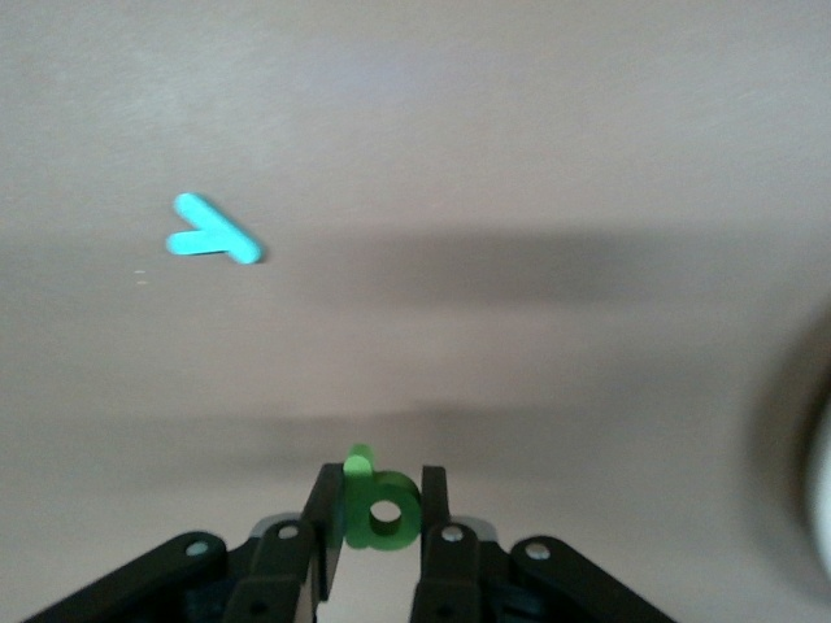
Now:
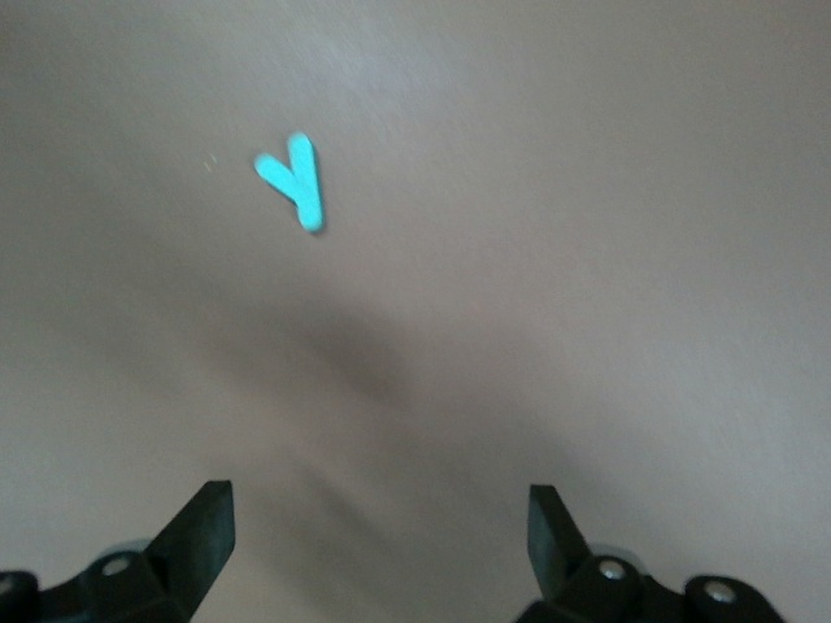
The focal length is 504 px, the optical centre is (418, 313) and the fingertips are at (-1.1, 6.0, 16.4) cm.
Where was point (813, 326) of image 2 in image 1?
out of view
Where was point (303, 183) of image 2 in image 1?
[215, 231]
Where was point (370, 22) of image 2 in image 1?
[147, 52]
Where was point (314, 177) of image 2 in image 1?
[220, 218]
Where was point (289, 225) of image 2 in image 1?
[235, 271]
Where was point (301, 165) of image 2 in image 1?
[202, 218]
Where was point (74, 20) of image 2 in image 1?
out of view
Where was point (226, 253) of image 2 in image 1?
[214, 334]
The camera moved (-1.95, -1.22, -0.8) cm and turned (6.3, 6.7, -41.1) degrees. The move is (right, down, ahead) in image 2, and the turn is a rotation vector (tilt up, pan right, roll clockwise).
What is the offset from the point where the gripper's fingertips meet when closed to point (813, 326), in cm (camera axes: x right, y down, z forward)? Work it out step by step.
In image 1: out of view, so can't triangulate
Estimated depth ~ 20.9 cm
Right of the camera ~ 16.6 cm
Down from the camera ~ 0.5 cm
Offset = (right, down, depth) - fingertips = (16.6, 0.5, 20.9) - (-1.1, 6.0, 16.4) = (17.7, -5.5, 4.5) cm
Is that point where the fingertips would close? no
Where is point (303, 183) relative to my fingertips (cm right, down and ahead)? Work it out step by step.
In image 1: (215, 231)
Lens distortion: small
Without the rotation = (215, 231) rotated by (-6.3, -6.7, 41.1) degrees = (244, 145)
Disparity in x = 244 - 303 = -59 px
Pixels from centre = 244 - 418 = -174 px
Depth = (focal length * move right - pixels from centre * move ahead) / disparity = (504 * (-1.95) - (-174) * (-0.8)) / (-59) = (-982.8 - 139.2) / (-59) = -1122 / (-59) = 19.0 cm
Right of the camera = (x - centre x) * depth / focal length = (303 - 418) * 19.0 / 504 = -4.3 cm
Down from the camera = (y - centre y) * depth / focal length = (183 - 313) * 19.0 / 504 = -4.9 cm
Offset = (right, down, depth) - fingertips = (-4.3, -4.9, 19.0) - (-1.1, 6.0, 16.4) = (-3.2, -10.9, 2.6) cm
Is that point where the fingertips would close? no
